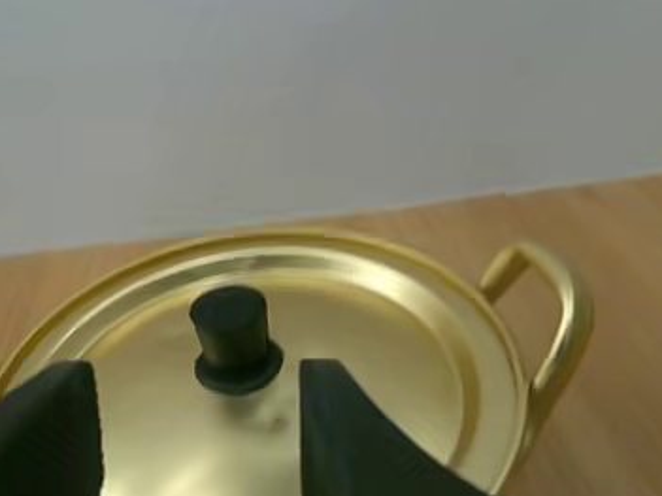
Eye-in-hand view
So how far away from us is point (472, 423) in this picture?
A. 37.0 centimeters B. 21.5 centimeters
B.
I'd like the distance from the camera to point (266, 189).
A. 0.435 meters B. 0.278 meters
A.
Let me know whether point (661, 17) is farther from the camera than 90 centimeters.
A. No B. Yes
A.
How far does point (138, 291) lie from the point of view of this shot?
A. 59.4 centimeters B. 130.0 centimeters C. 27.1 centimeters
C.
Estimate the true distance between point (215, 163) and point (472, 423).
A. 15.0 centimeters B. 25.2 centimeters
B.
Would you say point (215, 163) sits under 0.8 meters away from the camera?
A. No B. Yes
B.
